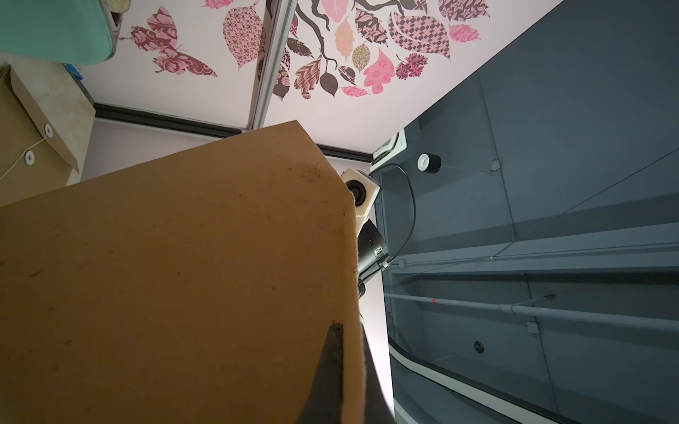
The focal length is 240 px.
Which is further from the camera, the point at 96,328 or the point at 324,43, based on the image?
the point at 324,43

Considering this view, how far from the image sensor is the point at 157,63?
580mm

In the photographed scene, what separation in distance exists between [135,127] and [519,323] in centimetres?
310.4

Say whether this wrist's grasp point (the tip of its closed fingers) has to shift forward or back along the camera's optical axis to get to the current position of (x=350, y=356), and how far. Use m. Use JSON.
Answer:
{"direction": "back", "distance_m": 0.022}

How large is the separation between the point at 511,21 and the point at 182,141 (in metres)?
0.959

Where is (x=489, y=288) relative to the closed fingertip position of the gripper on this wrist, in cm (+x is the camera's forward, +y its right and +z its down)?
(243.8, 157.4, 79.5)

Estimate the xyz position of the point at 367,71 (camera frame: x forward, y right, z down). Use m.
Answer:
(0.649, 0.069, -0.339)

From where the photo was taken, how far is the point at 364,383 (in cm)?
6.4

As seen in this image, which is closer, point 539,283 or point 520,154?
point 539,283

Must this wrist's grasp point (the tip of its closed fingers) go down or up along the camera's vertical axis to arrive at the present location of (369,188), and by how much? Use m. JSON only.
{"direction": "up", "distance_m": 0.062}

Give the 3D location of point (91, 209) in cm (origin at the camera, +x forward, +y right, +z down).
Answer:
(15.0, -15.8, 0.4)

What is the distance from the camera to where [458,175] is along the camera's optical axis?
9.826ft

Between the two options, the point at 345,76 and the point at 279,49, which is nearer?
the point at 279,49

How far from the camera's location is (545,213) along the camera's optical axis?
2163 mm

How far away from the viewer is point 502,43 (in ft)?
1.936

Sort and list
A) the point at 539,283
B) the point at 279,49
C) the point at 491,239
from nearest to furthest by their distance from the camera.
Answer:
the point at 279,49, the point at 539,283, the point at 491,239

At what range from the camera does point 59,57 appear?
11.39 inches

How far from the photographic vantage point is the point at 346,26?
526mm

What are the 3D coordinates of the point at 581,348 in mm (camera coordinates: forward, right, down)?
(1891, 1912, 1080)

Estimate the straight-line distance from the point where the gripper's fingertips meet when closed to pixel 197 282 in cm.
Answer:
7.5

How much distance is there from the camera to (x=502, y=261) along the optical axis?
210.4 cm

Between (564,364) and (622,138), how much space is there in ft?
5.720

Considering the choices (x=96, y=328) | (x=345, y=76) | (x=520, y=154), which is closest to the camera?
(x=96, y=328)

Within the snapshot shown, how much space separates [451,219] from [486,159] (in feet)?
2.565

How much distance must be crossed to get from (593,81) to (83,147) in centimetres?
310.8

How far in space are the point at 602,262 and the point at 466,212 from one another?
136.8cm

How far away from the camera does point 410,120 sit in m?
0.873
